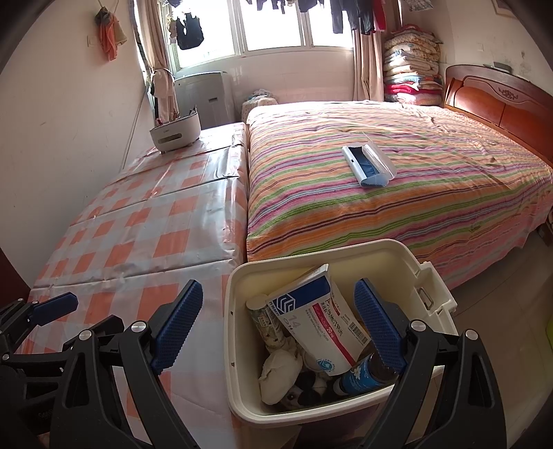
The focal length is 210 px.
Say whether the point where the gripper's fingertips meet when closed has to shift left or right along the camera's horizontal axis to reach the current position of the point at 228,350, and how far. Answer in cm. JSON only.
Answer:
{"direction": "left", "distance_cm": 4.3}

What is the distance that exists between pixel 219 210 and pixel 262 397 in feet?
0.96

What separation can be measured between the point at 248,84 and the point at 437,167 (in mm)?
2490

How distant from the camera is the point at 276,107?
1209mm

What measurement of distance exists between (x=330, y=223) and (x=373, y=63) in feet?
8.98

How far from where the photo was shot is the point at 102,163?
2.558 feet

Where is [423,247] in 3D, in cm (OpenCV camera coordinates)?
(28.6, 3.9, 34.4)

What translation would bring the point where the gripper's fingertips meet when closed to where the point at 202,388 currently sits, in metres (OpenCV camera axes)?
(-0.067, 0.104, 0.007)

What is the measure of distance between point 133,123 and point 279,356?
152.4 centimetres

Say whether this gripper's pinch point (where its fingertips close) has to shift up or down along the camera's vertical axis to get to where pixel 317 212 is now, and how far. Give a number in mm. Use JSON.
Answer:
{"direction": "up", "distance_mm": 57}

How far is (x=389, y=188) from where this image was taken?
0.33m

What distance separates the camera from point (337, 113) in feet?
2.83

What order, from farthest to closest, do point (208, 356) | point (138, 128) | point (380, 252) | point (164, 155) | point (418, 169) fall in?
point (138, 128)
point (164, 155)
point (418, 169)
point (380, 252)
point (208, 356)

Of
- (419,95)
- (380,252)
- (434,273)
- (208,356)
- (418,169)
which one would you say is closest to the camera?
(208,356)

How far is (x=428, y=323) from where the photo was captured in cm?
17.0

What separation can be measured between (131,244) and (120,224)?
108 millimetres

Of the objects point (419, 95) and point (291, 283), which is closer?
point (291, 283)

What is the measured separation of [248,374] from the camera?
0.587 feet

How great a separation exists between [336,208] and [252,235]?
136 mm

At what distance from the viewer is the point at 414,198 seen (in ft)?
1.02

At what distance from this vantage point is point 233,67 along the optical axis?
1996 mm

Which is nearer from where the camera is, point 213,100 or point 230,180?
point 230,180

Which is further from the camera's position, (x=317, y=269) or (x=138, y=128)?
(x=138, y=128)

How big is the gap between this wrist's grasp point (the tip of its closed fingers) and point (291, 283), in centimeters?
11.1

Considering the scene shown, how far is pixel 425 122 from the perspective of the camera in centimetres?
78.4

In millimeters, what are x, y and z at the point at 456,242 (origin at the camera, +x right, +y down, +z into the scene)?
(414, 37, 363)

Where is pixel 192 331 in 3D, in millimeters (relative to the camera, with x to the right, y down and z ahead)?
(-86, 105, 184)
